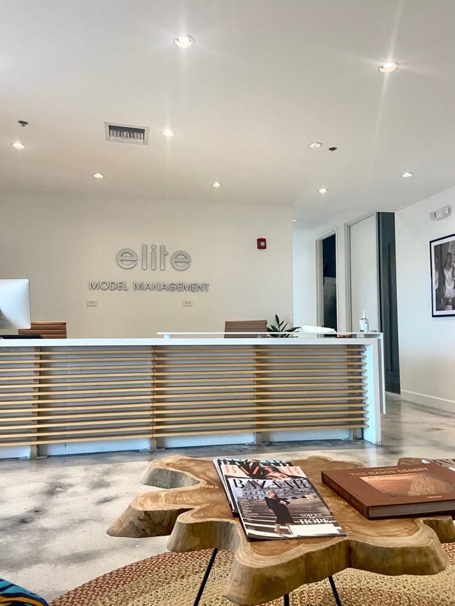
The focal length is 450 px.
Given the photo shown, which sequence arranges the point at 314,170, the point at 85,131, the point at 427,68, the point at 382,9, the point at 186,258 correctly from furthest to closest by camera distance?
1. the point at 186,258
2. the point at 314,170
3. the point at 85,131
4. the point at 427,68
5. the point at 382,9

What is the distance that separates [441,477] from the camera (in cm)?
126

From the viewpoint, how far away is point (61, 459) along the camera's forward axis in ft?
11.6

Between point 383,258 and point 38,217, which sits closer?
point 38,217

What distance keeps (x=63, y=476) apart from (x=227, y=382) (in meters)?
1.53

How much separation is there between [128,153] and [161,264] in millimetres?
2096

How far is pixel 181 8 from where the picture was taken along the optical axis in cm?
281

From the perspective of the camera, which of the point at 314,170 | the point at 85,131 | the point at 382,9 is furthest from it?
the point at 314,170

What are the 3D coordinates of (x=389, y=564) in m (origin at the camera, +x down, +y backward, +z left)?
(0.54, -0.92, -0.33)

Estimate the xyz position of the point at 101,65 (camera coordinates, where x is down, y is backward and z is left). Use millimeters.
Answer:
(-1791, -3379, 954)

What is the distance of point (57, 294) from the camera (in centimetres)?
648

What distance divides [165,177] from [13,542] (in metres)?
4.61

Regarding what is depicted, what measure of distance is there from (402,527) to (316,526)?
199 millimetres

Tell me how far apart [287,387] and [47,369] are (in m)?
2.07

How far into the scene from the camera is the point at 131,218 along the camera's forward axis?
22.1 ft

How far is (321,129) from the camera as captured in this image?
4.41m

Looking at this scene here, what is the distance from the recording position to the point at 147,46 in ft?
10.4

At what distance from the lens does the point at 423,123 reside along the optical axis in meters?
4.29

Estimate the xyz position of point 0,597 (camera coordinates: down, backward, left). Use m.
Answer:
(0.61, -0.92, 0.47)

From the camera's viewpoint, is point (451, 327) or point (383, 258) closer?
point (451, 327)

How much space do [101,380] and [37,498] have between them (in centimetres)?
116

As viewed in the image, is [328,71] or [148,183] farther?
[148,183]

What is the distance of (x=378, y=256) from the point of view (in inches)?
303
